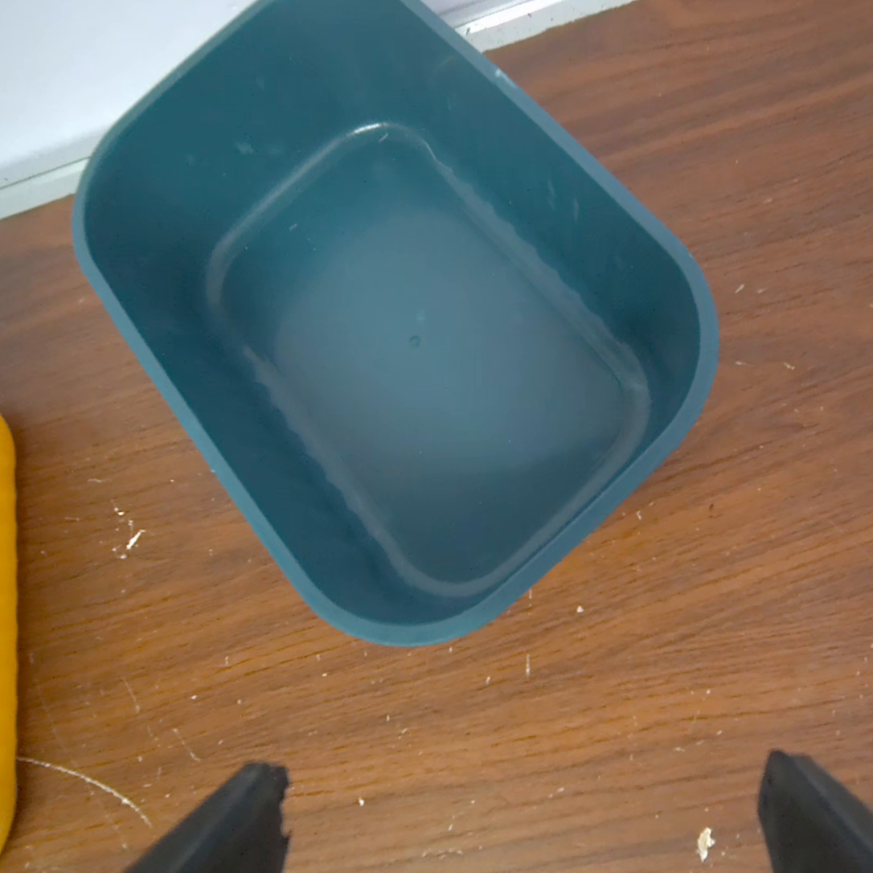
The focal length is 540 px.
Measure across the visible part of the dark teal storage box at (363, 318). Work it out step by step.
True span: about 16.4 cm
Endpoints: (206, 460), (568, 135)
Apparent span = sqrt((568 - 206)^2 + (460 - 135)^2) = 486 px
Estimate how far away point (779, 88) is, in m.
0.27
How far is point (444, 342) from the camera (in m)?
0.25
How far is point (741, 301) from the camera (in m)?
0.24
